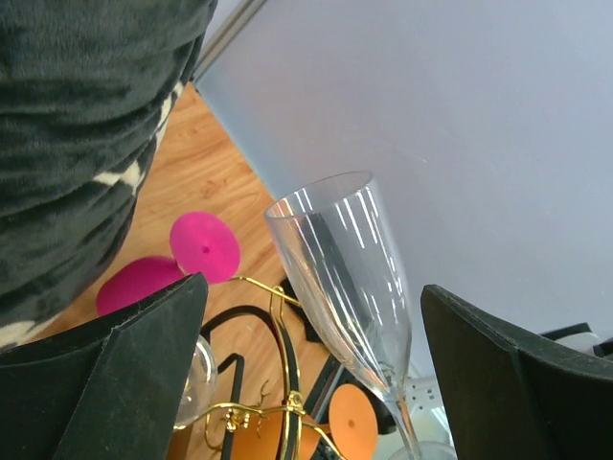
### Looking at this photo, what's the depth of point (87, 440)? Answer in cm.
7.2 cm.

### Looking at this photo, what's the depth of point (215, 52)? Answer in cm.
84.0 cm.

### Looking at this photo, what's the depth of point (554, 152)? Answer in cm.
67.5 cm.

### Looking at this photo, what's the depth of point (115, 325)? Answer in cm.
8.7 cm.

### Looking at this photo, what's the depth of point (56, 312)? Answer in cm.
35.3 cm.

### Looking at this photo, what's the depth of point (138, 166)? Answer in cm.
28.6 cm.

